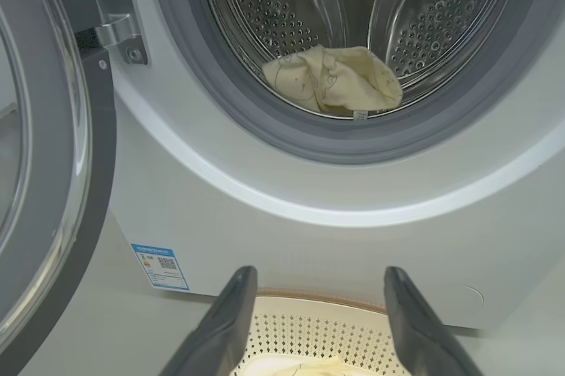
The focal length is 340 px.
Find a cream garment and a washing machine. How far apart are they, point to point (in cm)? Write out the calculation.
Cream garment: pixel (322, 77), depth: about 38.6 cm
Washing machine: pixel (283, 203), depth: about 41.4 cm
Difference in the image plane: about 15.3 cm
Depth difference = 41.4 - 38.6 = 2.8 cm
Distance = sqrt(difference in the image plane^2 + depth difference^2) = sqrt(15.3^2 + 2.8^2) = 15.6 cm
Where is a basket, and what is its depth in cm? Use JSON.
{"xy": [304, 331], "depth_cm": 47.1}
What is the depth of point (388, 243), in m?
0.42
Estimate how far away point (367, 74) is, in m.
0.40
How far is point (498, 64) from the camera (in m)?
0.28
